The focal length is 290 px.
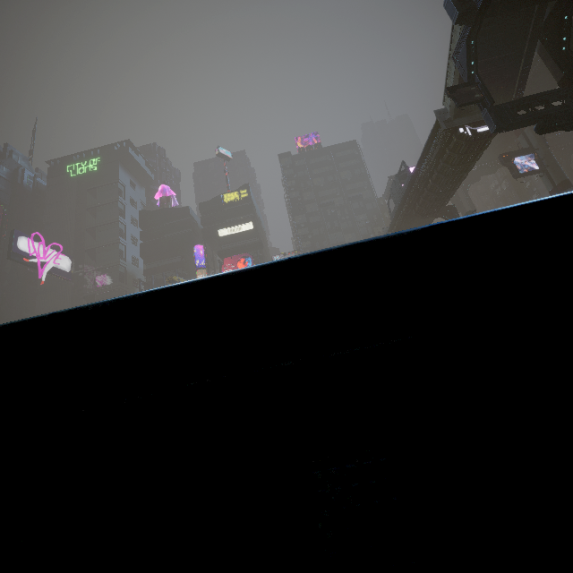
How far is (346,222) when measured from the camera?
195 feet

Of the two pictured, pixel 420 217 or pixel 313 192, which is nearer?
pixel 420 217

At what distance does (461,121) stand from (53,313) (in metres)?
27.1

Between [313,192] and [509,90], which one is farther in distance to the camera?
[313,192]

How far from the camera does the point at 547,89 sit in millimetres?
35219

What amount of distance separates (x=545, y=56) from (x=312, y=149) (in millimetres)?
52938

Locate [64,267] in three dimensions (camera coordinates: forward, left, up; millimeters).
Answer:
(66438, 51593, 4464)

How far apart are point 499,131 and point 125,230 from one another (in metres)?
78.0

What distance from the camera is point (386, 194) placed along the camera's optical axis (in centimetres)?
5047

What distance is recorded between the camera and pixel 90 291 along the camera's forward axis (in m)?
66.3

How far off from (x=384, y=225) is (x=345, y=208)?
8.86 meters

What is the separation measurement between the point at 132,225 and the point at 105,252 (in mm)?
10890

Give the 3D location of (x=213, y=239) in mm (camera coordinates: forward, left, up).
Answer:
(62906, 16021, 10321)

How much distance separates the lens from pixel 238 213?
62.5 metres

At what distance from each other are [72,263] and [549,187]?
8929 centimetres

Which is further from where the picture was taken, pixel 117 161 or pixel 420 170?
pixel 117 161

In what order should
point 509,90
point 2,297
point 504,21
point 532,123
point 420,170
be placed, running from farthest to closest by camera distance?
point 2,297
point 420,170
point 509,90
point 504,21
point 532,123

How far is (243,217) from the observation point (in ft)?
208

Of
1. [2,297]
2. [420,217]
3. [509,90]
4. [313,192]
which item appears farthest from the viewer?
[2,297]

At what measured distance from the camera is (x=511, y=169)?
32.1 meters

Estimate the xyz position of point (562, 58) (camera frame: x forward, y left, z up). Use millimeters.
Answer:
(17156, -16540, 13645)

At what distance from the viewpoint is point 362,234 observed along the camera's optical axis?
185ft

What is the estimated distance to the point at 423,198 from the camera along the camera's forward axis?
95.4 feet
